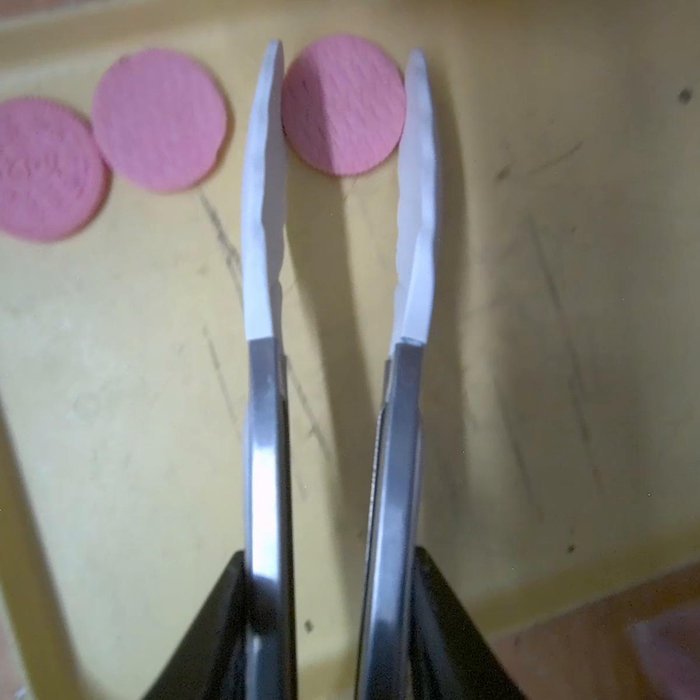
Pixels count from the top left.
> If the gripper needs to reach the pink cookie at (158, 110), does it go left or right from the camera's viewpoint? Answer in JSON.
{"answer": "left"}
> Would taping a card over the left half of the image leave the pink cookie mostly uncovered? Answer in JSON.
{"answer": "no"}
> After a horizontal flip (left swapped with right), which half of the image would the part of the yellow tray at (641, 404) be in, right or left? Answer in JSON.
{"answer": "left"}
